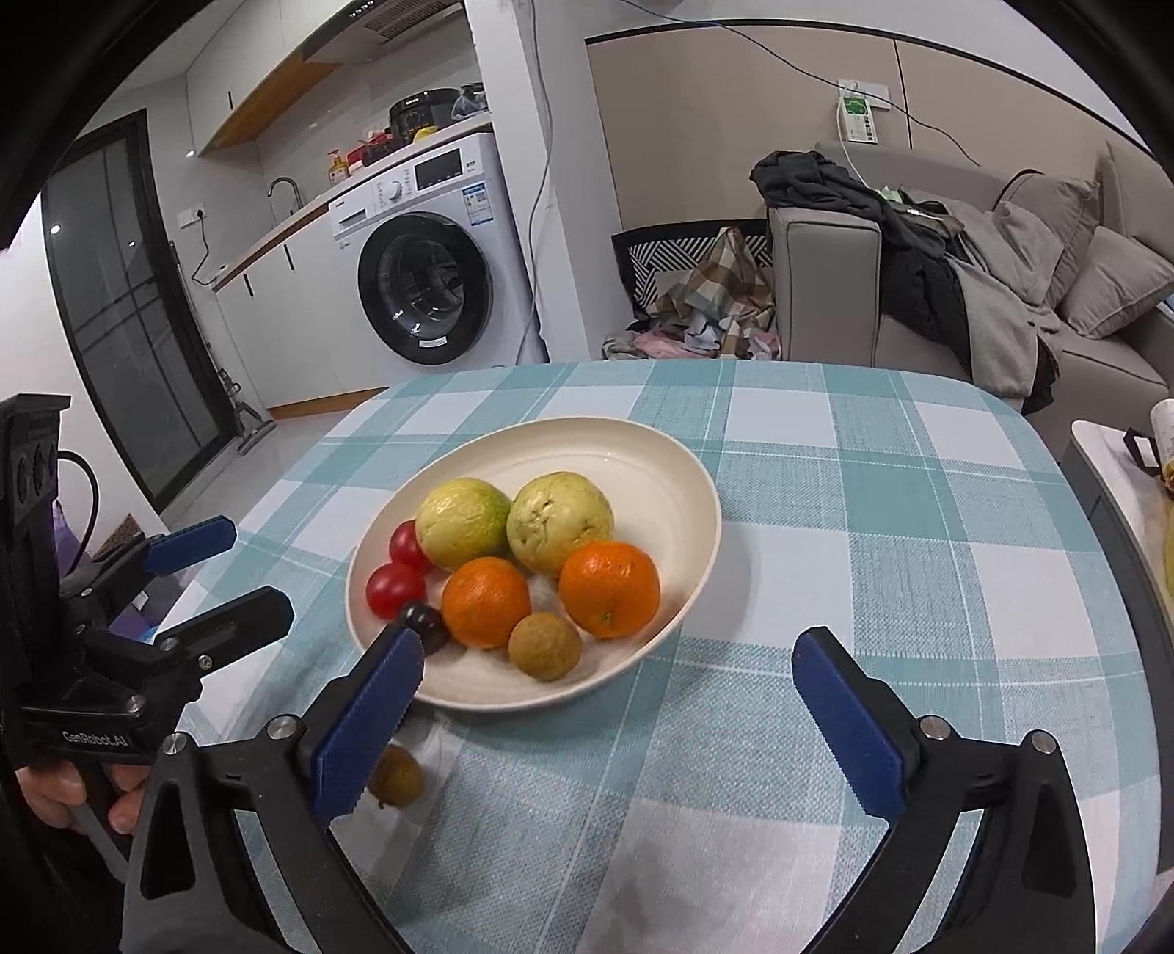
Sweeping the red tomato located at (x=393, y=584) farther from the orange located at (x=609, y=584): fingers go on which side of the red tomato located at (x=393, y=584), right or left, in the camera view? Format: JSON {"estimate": "right"}
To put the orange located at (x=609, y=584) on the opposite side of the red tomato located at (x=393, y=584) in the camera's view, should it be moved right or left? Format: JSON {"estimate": "left"}
